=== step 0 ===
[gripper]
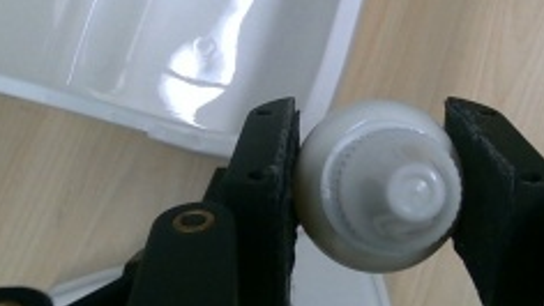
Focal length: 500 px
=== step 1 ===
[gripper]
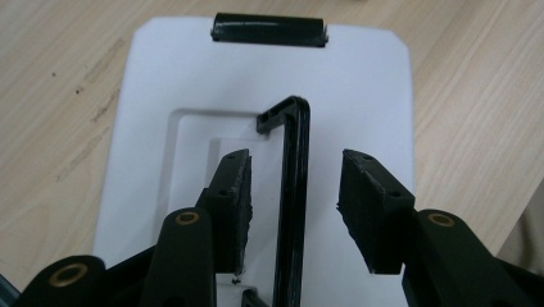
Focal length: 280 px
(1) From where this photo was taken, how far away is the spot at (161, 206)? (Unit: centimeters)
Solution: 15.4 centimeters
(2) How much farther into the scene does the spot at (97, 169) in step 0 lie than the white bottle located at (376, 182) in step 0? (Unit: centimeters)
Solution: 22.2 centimeters
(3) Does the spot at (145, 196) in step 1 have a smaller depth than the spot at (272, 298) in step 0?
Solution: no
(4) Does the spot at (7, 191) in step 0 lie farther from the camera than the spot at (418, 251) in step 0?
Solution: yes
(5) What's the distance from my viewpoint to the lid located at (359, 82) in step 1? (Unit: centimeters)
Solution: 16.5 centimeters
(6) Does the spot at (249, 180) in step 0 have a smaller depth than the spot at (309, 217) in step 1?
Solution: yes
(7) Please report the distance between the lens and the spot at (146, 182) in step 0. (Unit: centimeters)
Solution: 29.7 centimeters
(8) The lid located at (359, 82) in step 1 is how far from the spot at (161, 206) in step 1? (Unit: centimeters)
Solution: 13.5 centimeters
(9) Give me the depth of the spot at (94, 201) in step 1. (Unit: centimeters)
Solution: 18.2 centimeters
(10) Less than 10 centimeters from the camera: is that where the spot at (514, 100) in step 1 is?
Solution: no
